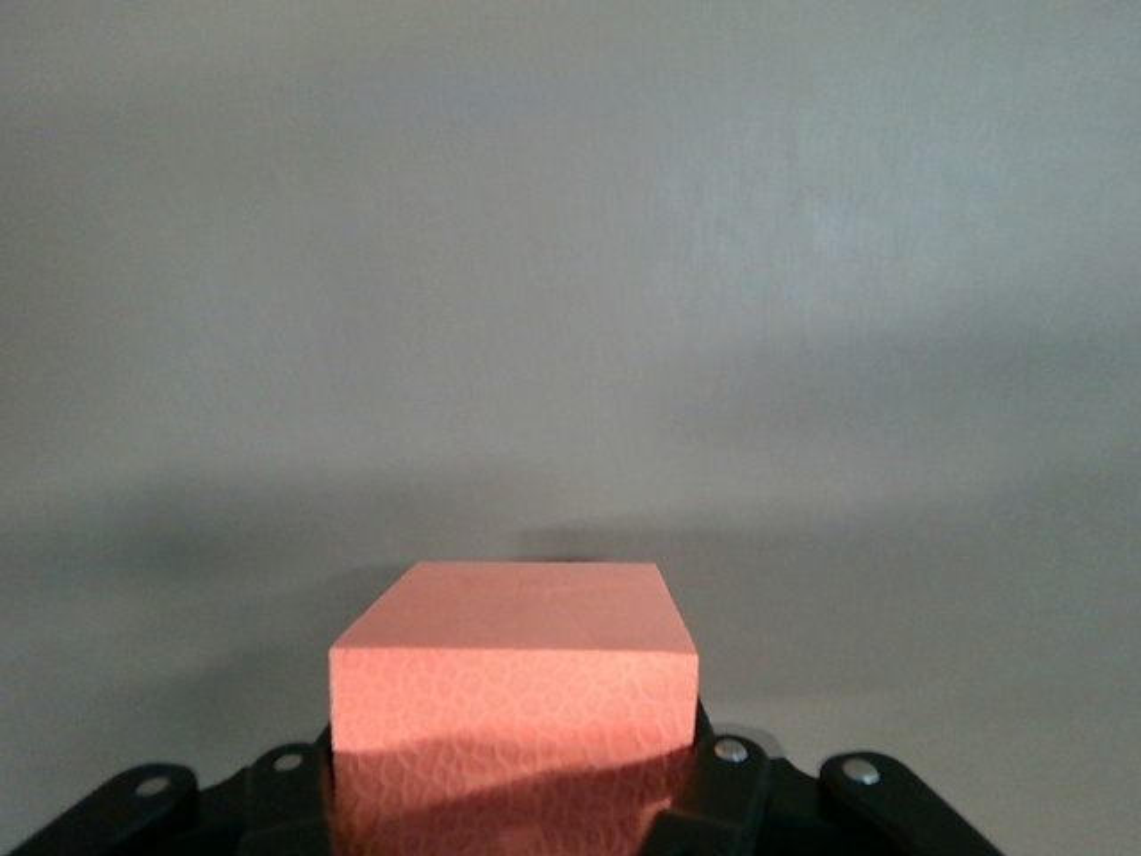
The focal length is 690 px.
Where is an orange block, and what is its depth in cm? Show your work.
Location: (517, 696)
Edges: (332, 708), (694, 708)
Span in the image = 694 - 332 = 362 px
Real span ~ 5.8 cm
Depth = focal length * real span / span in the image = 690 * 5.8 / 362 = 11.1 cm
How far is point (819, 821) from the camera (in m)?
0.10
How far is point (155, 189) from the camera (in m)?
0.20
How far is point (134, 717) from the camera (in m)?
0.21
